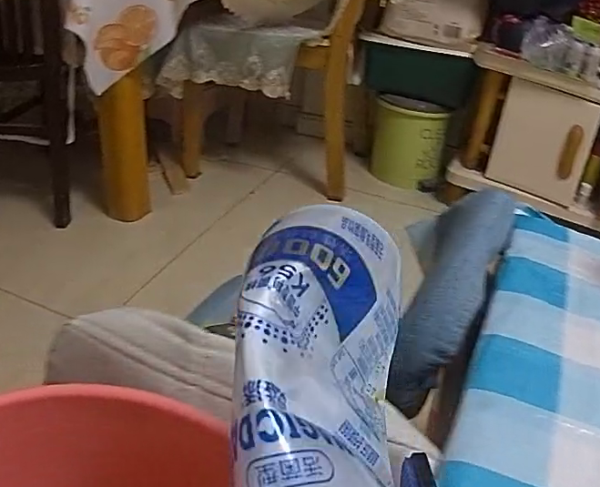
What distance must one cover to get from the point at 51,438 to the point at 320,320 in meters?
0.16

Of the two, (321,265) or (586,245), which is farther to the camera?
(586,245)

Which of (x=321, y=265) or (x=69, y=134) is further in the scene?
(x=69, y=134)

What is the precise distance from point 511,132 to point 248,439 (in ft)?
4.58

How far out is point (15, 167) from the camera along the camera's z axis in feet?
5.24

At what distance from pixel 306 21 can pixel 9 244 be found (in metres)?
0.89

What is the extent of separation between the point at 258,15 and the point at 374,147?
561 millimetres

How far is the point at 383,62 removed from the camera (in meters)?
1.47

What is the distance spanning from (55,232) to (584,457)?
1.28 meters

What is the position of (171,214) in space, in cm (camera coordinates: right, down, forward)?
(-32.0, -7.8, 137.3)

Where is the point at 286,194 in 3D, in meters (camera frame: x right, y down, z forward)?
(-0.037, -0.133, 1.505)

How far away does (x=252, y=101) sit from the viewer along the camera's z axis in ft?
6.08

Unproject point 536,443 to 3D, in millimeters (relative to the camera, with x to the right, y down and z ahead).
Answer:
(125, 103, 262)

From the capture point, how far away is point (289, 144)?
1793 mm

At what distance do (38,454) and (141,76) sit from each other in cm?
115.0

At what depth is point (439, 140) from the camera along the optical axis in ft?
4.94

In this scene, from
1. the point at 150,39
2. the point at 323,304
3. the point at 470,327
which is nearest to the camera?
the point at 323,304

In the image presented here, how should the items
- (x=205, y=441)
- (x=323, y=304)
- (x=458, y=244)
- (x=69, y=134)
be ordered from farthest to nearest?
(x=69, y=134)
(x=458, y=244)
(x=205, y=441)
(x=323, y=304)

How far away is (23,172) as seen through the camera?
1558mm

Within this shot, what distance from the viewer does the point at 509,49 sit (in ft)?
4.19

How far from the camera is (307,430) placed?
0.08 m

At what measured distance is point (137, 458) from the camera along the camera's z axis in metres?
0.20
